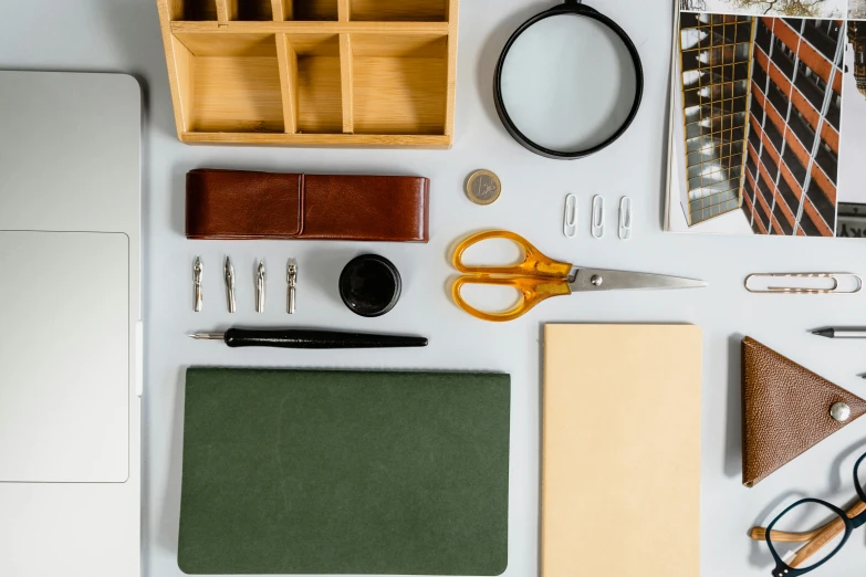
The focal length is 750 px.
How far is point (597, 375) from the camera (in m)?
0.482
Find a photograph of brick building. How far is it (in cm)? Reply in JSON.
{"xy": [760, 123], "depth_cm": 48.3}
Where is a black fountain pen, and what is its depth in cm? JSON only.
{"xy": [309, 339], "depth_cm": 47.3}
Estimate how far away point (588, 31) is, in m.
0.470
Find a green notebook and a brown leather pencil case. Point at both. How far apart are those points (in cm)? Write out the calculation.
Green notebook: at (344, 474), depth ≈ 47.8 cm
Brown leather pencil case: at (305, 206), depth ≈ 46.4 cm
Offset across the image ≈ 17.1 cm
Depth offset = 47.8 - 46.4 = 1.4 cm
Total distance = sqrt(offset across the image^2 + depth offset^2) = sqrt(17.1^2 + 1.4^2) = 17.2 cm
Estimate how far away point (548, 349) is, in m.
0.480
